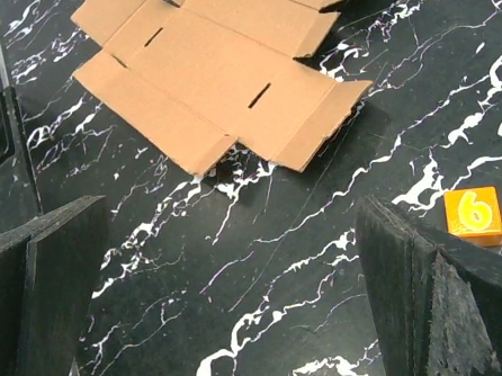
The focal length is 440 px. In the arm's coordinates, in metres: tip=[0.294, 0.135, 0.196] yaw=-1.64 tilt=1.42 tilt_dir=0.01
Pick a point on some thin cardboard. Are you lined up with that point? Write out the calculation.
Thin cardboard: pixel (200, 70)
Where the gripper would land, going straight down: (353, 302)
Error right in the image ≈ -0.124 m
Error up in the image ≈ 0.235 m
Image right, in the arm's axes = (cos(yaw), sin(yaw)) = (cos(-1.64), sin(-1.64)) = (-0.069, -0.998)
Image up, in the arm's axes = (-sin(yaw), cos(yaw)) = (0.998, -0.069)
Move = error right × image right + error up × image up = -0.124 × (-0.069, -0.998) + 0.235 × (0.998, -0.069) = (0.243, 0.108) m
Goal = tip + move = (0.294, 0.135) + (0.243, 0.108) = (0.537, 0.243) m
Distance to move = √(0.243² + 0.108²) = 0.266 m
Lined up (within 0.02 m)? 0.266 ≥ 0.02, so no
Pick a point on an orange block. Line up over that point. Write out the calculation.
Orange block: pixel (473, 214)
Where the gripper would land, going straight down: (353, 302)
Error right in the image ≈ 0.083 m
Error up in the image ≈ 0.036 m
Image right, in the arm's axes = (cos(yaw), sin(yaw)) = (cos(-1.64), sin(-1.64)) = (-0.069, -0.998)
Image up, in the arm's axes = (-sin(yaw), cos(yaw)) = (0.998, -0.069)
Move = error right × image right + error up × image up = 0.083 × (-0.069, -0.998) + 0.036 × (0.998, -0.069) = (0.030, -0.085) m
Goal = tip + move = (0.294, 0.135) + (0.030, -0.085) = (0.324, 0.050) m
Distance to move = √(0.030² + (-0.085)²) = 0.090 m
Already lined up (within 0.02 m)? 0.090 ≥ 0.02, so no
